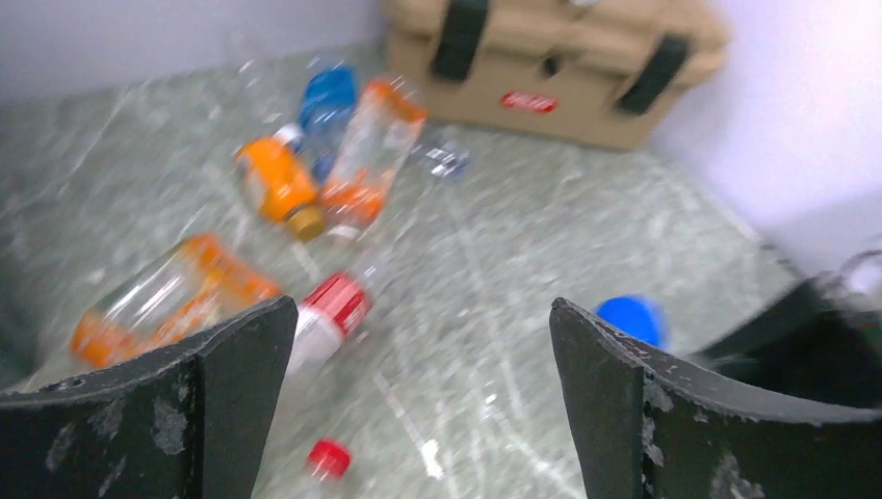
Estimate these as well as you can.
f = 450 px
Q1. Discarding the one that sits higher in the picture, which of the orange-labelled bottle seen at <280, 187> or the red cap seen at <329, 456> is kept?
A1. the red cap

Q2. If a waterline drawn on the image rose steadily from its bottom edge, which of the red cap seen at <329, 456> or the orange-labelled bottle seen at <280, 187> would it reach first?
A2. the red cap

